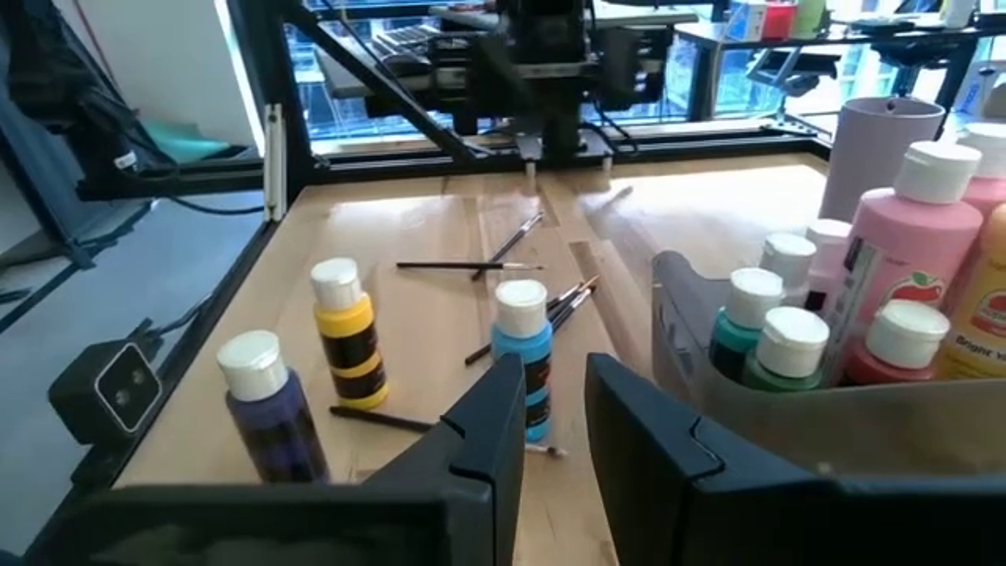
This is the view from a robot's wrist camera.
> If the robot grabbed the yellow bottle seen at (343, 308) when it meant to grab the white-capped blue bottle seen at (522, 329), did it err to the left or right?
left
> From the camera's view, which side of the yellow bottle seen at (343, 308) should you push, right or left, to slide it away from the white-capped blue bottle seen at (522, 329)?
right
